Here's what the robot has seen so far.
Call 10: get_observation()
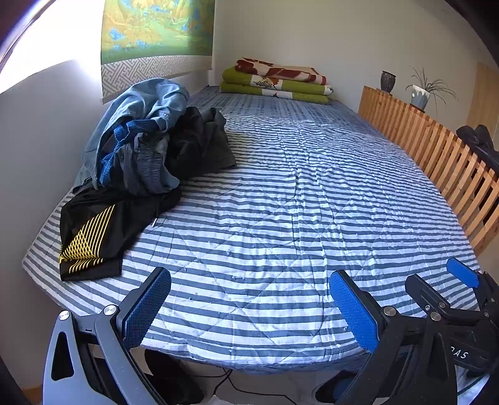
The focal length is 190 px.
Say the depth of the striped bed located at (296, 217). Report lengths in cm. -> 38.2
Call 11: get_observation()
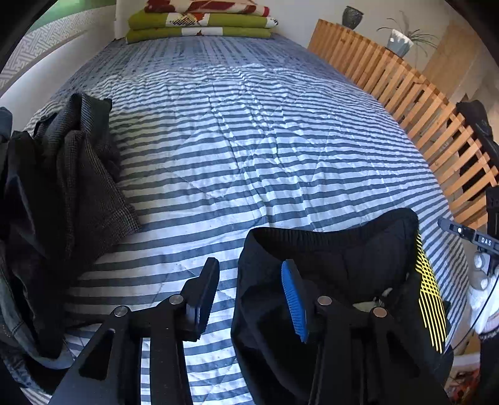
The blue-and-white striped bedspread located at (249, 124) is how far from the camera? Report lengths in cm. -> 32.8
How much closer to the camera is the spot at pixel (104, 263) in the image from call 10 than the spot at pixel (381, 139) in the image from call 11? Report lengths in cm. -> 13.2
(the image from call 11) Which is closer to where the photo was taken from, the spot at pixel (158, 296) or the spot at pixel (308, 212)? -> spot at pixel (158, 296)
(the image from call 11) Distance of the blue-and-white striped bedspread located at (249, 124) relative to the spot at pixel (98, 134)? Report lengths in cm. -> 25.3
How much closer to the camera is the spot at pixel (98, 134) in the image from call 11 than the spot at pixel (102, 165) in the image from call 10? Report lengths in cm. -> 16.1
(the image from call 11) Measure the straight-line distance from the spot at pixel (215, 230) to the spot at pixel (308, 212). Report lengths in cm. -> 12.7
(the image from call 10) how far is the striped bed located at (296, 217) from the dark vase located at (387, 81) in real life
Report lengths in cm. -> 152.9
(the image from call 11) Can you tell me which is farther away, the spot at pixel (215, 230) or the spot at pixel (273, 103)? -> spot at pixel (273, 103)
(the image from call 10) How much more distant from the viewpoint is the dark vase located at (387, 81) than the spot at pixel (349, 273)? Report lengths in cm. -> 65.3
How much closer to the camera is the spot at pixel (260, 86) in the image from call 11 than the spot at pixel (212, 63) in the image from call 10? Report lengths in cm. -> 106.0
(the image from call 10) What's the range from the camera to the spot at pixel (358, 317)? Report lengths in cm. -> 7.1
